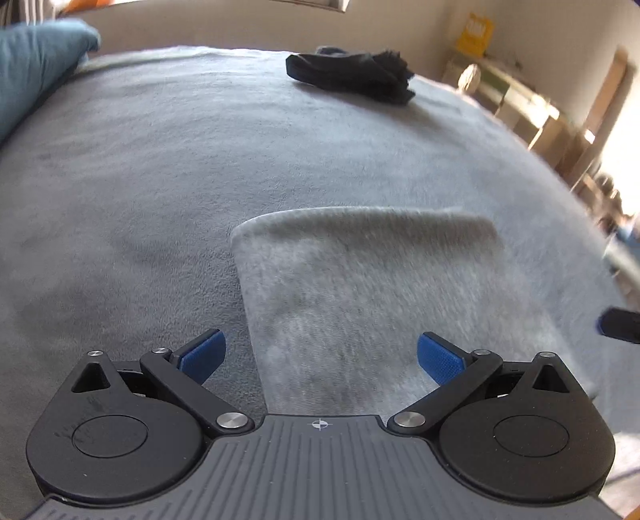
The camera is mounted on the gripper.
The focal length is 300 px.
Input: I want to know how far the spot at (159, 332) is from the camera.
a) 0.170 m b) 0.085 m c) 0.120 m
Output: a
Input: I need to know if the spot at (285, 47) is closer than 3 m to the camera.
a) No b) Yes
Output: b
Input: Depth comparison between the spot at (377, 143) and the spot at (216, 291): which is farther?
a) the spot at (377, 143) b) the spot at (216, 291)
Output: a
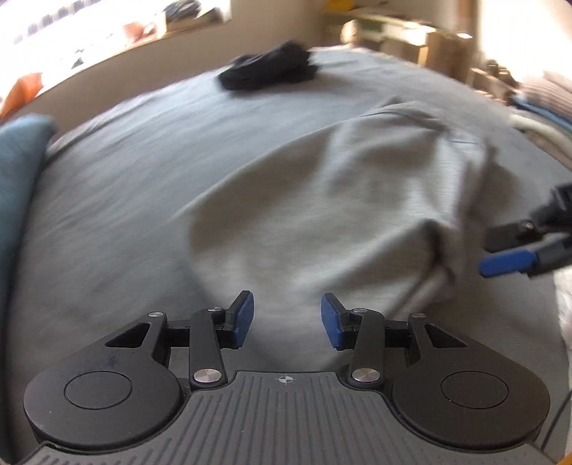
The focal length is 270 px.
Input: I want to know how far the spot at (225, 238) is from the camera.
a) 0.063 m b) 0.236 m c) 0.122 m d) 0.033 m
Output: b
Input: I need to know if the spot at (105, 424) is closer than 0.02 m to the camera.
a) Yes b) No
Output: b
Input: Depth comparison between the spot at (368, 65) and the spot at (201, 17): which is farther?
a) the spot at (201, 17) b) the spot at (368, 65)
Output: a
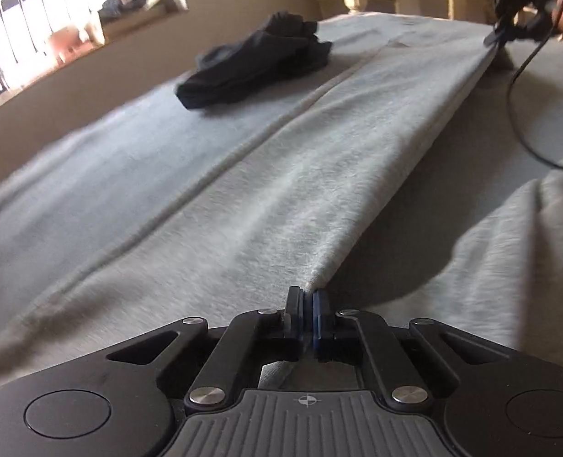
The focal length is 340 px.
Input: I want to know how far the spot at (174, 197) is from the camera.
a) 0.303 m b) 0.077 m c) 0.152 m d) 0.602 m
Output: a
Input: I need to know if the spot at (246, 122) is closer than 0.57 m to the camera.
a) No b) Yes
Output: b
Input: Depth comparison between the spot at (203, 174) and the spot at (148, 84): which is farther?
a) the spot at (148, 84) b) the spot at (203, 174)
Output: a
